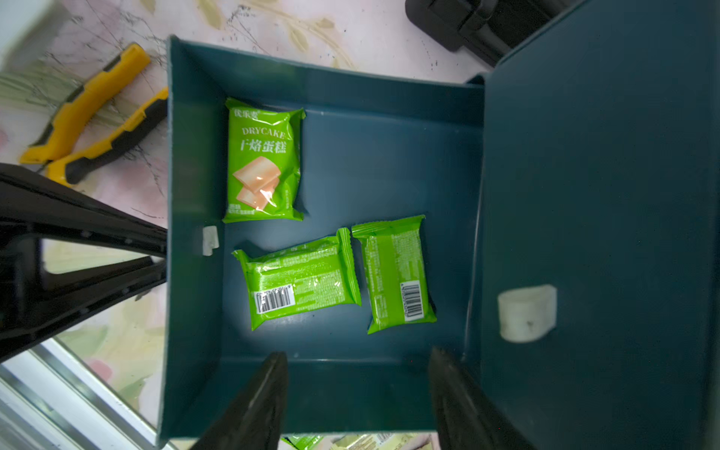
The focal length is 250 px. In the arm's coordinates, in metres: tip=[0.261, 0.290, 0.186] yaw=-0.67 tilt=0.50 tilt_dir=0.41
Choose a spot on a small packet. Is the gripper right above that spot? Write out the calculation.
Small packet: pixel (303, 278)
Where the gripper would land: (327, 296)
Offset right in the picture ≈ -0.017 m
Offset up in the picture ≈ 0.011 m
Picture right, in the arm's axes = (cos(yaw), sin(yaw)) = (cos(-0.67), sin(-0.67)) = (0.784, -0.621)
Picture up, in the arm's axes = (-sin(yaw), cos(yaw)) = (0.621, 0.784)
Move = offset right × picture right + offset up × picture up = -0.017 × (0.784, -0.621) + 0.011 × (0.621, 0.784) = (-0.006, 0.019) m
New position = tip + move = (0.261, 0.290) + (-0.006, 0.019) = (0.255, 0.309) m
Length of the move = √((-0.006)² + 0.019²) = 0.01992 m
Lined up (within 0.02 m)? 0.01992 < 0.02, so yes
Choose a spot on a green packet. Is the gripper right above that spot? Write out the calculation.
Green packet: pixel (263, 133)
Where the gripper would land: (327, 296)
Offset right in the picture ≈ -0.043 m
Offset up in the picture ≈ 0.101 m
Picture right, in the arm's axes = (cos(yaw), sin(yaw)) = (cos(-0.67), sin(-0.67)) = (0.784, -0.621)
Picture up, in the arm's axes = (-sin(yaw), cos(yaw)) = (0.621, 0.784)
Move = offset right × picture right + offset up × picture up = -0.043 × (0.784, -0.621) + 0.101 × (0.621, 0.784) = (0.029, 0.106) m
New position = tip + move = (0.261, 0.290) + (0.029, 0.106) = (0.290, 0.396) m
Length of the move = √(0.029² + 0.106²) = 0.110 m
Lined up (within 0.02 m)? 0.110 ≥ 0.02, so no
